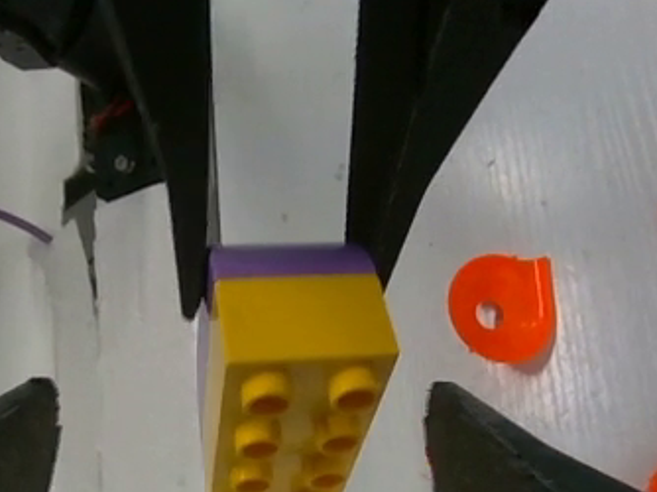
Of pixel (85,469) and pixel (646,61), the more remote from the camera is pixel (85,469).
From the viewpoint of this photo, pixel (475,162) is 378 mm away.
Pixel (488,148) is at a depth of 376 mm.
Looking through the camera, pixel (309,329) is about 136 mm away.
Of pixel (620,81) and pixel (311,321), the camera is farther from pixel (620,81).
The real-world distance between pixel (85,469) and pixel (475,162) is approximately 300 mm.
